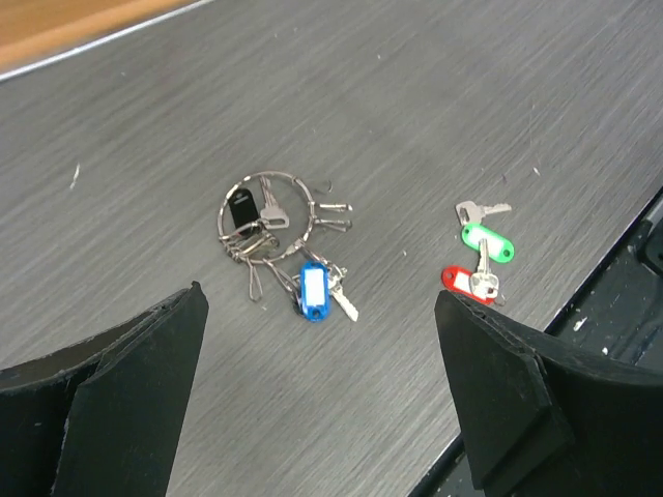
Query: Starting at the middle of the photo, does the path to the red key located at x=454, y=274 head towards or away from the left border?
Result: away from
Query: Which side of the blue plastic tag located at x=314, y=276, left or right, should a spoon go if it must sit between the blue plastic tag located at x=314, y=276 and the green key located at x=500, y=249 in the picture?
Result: right
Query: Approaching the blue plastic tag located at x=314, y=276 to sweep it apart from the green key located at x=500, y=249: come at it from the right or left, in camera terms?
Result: right
